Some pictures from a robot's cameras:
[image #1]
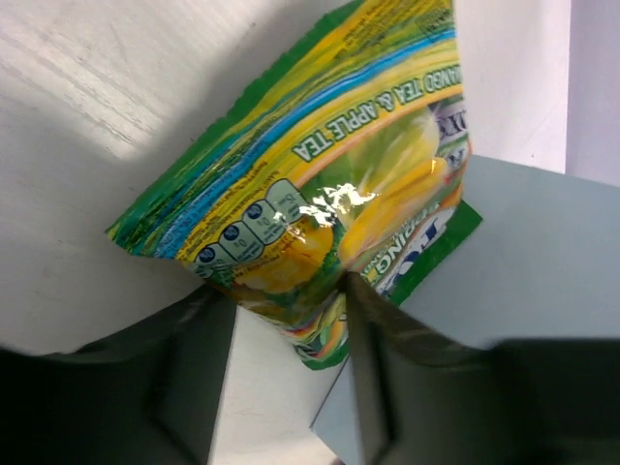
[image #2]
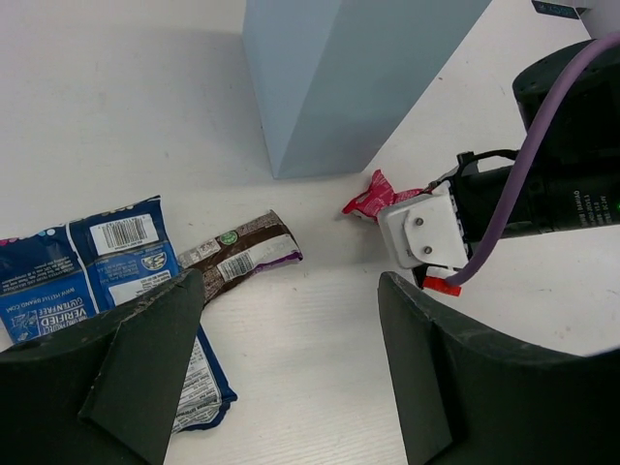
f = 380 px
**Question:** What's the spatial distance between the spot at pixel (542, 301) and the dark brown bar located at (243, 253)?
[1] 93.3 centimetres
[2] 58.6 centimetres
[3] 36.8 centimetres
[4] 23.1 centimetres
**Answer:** [3]

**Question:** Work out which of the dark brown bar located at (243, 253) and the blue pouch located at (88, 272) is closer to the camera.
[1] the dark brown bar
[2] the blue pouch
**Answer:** [2]

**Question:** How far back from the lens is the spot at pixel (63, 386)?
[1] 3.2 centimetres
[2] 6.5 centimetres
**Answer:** [2]

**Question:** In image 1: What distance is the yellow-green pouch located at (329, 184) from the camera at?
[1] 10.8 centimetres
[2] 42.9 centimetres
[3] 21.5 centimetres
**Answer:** [1]

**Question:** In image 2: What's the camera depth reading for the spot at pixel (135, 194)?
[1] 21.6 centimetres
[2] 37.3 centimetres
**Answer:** [2]

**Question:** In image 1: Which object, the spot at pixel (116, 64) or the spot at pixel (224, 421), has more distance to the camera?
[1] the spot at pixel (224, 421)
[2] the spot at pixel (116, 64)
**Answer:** [1]

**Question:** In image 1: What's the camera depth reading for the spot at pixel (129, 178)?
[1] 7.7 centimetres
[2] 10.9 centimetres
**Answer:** [2]

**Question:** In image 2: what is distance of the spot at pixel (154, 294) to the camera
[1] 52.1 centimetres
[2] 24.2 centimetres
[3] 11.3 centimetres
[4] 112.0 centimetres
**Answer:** [3]

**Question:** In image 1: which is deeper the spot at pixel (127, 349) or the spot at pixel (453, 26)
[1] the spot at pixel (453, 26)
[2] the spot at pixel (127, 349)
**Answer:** [1]

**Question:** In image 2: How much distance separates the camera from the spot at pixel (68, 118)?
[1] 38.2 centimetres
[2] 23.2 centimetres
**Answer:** [1]

